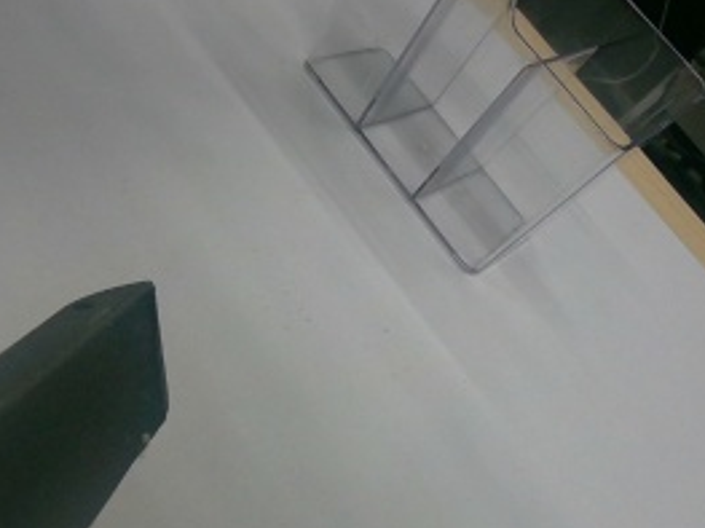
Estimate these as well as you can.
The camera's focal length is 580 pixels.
**Tell me how far into the scene the spot at pixel 298,408 sits, measured from the camera.
A) 104 mm
B) 184 mm**
B)

**What is the distance between the spot at pixel 237,424 and the spot at pixel 71,320, measured point to point?
A) 102 mm
B) 290 mm
C) 172 mm
D) 489 mm**
A)

**For this photo, is the spot at pixel 237,424 or the spot at pixel 666,81 closer to the camera?
A) the spot at pixel 666,81
B) the spot at pixel 237,424**
B)

**Tell me the distance from the viewpoint to the spot at pixel 178,261.
A) 308 mm
B) 192 mm
C) 494 mm
D) 120 mm**
B)

**Give the 3D distance separating the spot at pixel 357,451 and the spot at pixel 666,81.
A) 175 mm
B) 369 mm**
A)

